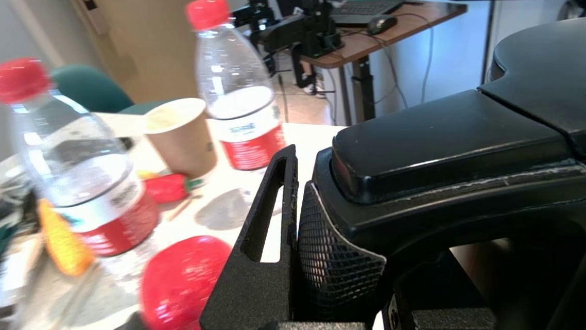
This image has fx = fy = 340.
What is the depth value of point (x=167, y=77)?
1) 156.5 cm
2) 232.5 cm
2)
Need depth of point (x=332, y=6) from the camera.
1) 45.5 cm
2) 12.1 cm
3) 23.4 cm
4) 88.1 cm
4)
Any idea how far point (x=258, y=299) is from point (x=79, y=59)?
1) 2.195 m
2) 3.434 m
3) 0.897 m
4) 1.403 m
1)
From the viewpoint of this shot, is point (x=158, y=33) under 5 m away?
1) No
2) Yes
2)
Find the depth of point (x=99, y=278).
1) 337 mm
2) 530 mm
1)
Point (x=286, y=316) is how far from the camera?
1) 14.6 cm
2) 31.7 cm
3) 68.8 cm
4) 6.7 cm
4)
